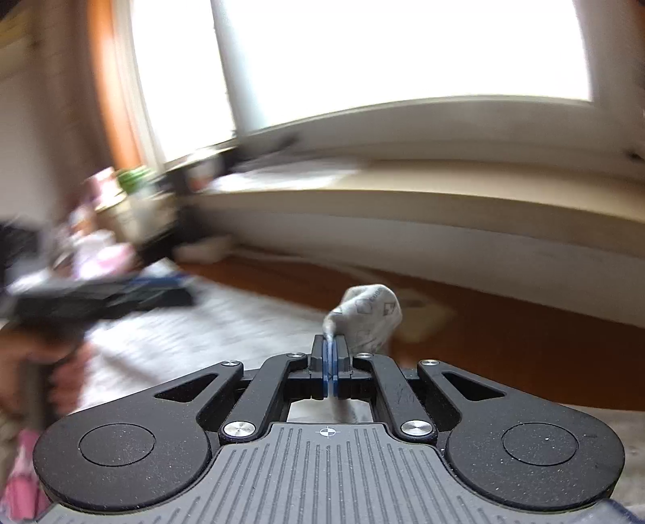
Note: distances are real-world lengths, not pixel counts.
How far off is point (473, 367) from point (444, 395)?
14.3 centimetres

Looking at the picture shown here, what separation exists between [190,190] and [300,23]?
1.053ft

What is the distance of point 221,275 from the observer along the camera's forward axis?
15.00 inches

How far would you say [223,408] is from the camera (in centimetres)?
7.0

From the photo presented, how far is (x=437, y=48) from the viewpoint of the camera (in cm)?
26.8

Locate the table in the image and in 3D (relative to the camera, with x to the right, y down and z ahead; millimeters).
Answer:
(524, 343), at (149, 52, 190)

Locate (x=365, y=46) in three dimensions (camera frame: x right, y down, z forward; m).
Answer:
(0.051, -0.304, 0.315)

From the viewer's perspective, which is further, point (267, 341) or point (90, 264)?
point (90, 264)

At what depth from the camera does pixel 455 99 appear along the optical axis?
26.0cm

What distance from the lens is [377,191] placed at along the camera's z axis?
229mm

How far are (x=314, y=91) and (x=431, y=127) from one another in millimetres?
203

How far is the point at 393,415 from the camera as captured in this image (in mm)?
61

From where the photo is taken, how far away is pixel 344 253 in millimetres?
347

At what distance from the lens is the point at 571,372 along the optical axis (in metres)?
0.152

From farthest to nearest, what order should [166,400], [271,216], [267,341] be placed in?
[271,216] → [267,341] → [166,400]

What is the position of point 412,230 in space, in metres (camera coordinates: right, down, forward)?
(0.082, -0.043, 0.282)

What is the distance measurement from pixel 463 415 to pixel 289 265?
1.055 ft

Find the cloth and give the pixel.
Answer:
[369,317]

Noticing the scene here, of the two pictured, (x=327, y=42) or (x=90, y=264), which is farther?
(x=90, y=264)
